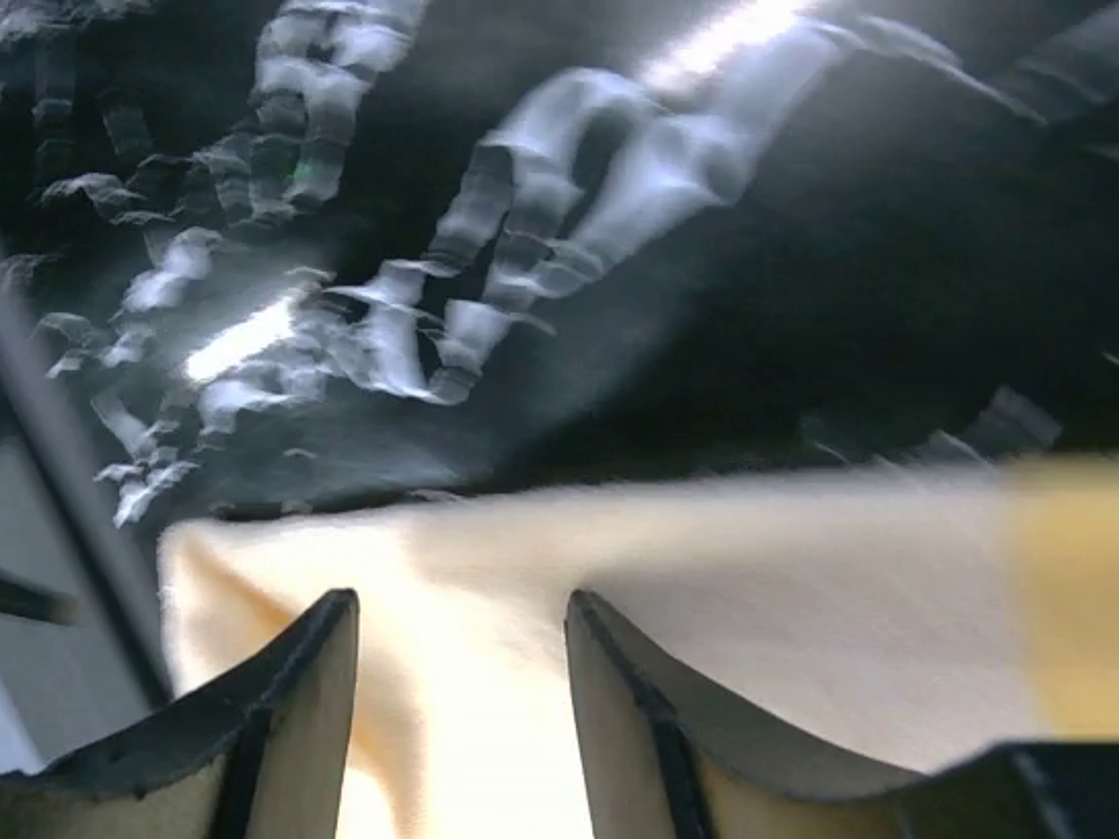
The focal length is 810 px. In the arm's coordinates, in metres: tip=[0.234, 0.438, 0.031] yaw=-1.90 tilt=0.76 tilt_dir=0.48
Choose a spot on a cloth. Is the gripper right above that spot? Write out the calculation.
Cloth: at (920, 617)
Where the gripper would land: (488, 586)
Error right in the image ≈ 0.072 m
Error up in the image ≈ 0.015 m (measured in the arm's xy plane; from this camera angle, the point appears below the landing spot)
Image right, in the arm's axes = (cos(yaw), sin(yaw)) = (cos(-1.90), sin(-1.90)) = (-0.323, -0.946)
Image up, in the arm's axes = (-sin(yaw), cos(yaw)) = (0.946, -0.323)
Move = error right × image right + error up × image up = 0.072 × (-0.323, -0.946) + 0.015 × (0.946, -0.323) = (-0.009, -0.073) m
Target = tip + move = (0.234, 0.438) + (-0.009, -0.073) = (0.225, 0.365) m
Length of the move = √((-0.009)² + (-0.073)²) = 0.074 m
Lined up (within 0.02 m)? 0.074 ≥ 0.02, so no
